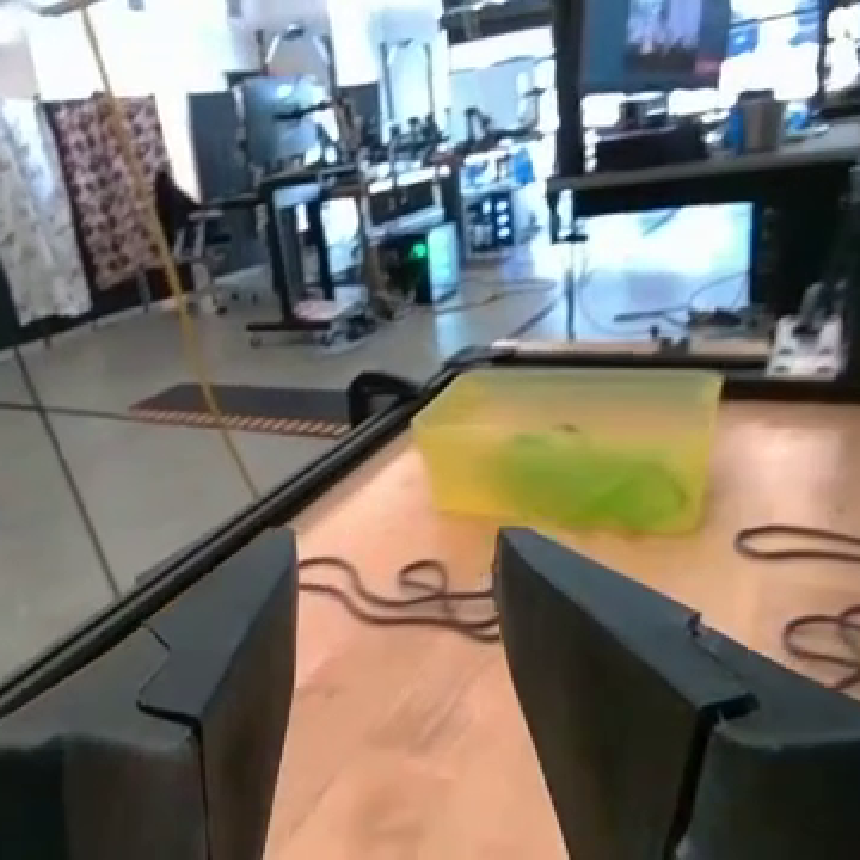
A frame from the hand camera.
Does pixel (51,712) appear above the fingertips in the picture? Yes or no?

No.

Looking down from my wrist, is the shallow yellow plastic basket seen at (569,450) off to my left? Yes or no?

no

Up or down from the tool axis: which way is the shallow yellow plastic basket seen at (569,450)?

Down.

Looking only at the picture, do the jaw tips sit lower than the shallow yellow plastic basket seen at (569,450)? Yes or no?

Yes.

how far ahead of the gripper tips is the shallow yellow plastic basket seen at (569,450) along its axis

Approx. 34.5 centimetres.

